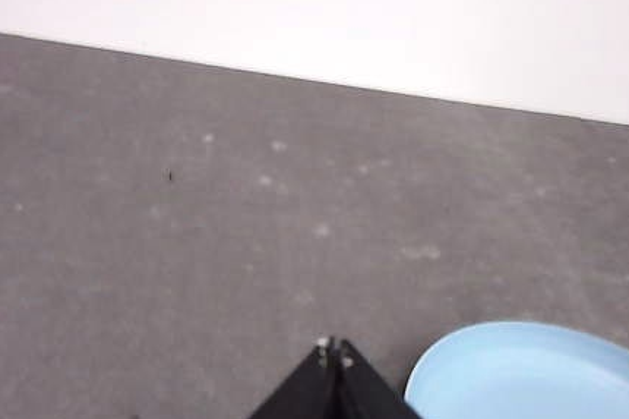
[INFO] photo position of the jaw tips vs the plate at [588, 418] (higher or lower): higher
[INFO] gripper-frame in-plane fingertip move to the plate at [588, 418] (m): right: 0.145 and down: 0.163
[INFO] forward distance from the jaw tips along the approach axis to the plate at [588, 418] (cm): 20.4
